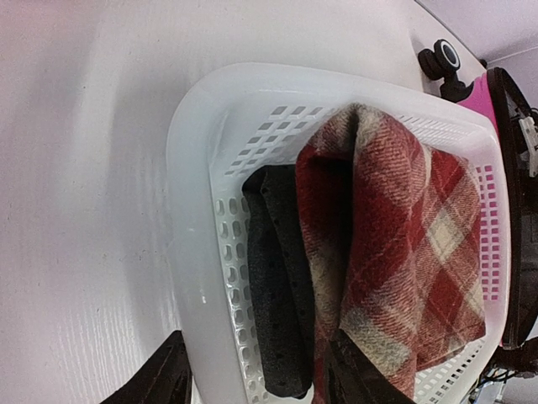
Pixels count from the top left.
To line up with the cloth at 389,204, the gripper should sidestep right.
Left/right direction to push the cloth at 389,204 to the basket at 249,117: left.
The vertical direction in the picture that takes the basket at 249,117 to the cloth at 389,204 is down.
